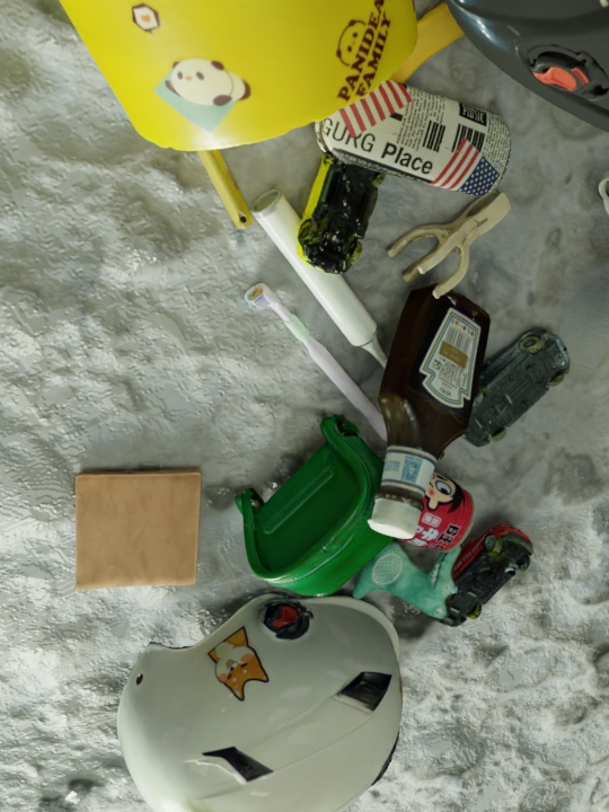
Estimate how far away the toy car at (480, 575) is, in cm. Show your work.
Endpoints: (438, 620), (524, 533)
Real size ≈ 11.6 cm
Size in pixels = √((524 − 438)² + (620 − 533)²) = 122 px
Focal length ≈ 1030 px
Depth = focal length × real size / size in pixels = 1030 × 11.6 / 122 = 97.9 cm
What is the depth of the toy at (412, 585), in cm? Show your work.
Endpoints: (353, 588), (456, 588)
Real size ≈ 9.5 cm
Size in pixels = 456 − 353 = 103 px
Depth = focal length × real size / size in pixels = 1030 × 9.5 / 103 = 95.0 cm
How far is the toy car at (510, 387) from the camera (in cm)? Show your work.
Endpoints: (463, 436), (564, 343)
Real size ≈ 11.8 cm
Size in pixels = √((564 − 463)² + (436 − 343)²) = 137 px
Depth = focal length × real size / size in pixels = 1030 × 11.8 / 137 = 88.7 cm
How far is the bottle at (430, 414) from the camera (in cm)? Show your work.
Endpoints: (454, 290), (388, 536)
Real size ≈ 19.7 cm
Size in pixels = √((454 − 388)² + (536 − 290)²) = 255 px
Depth = focal length × real size / size in pixels = 1030 × 19.7 / 255 = 79.6 cm
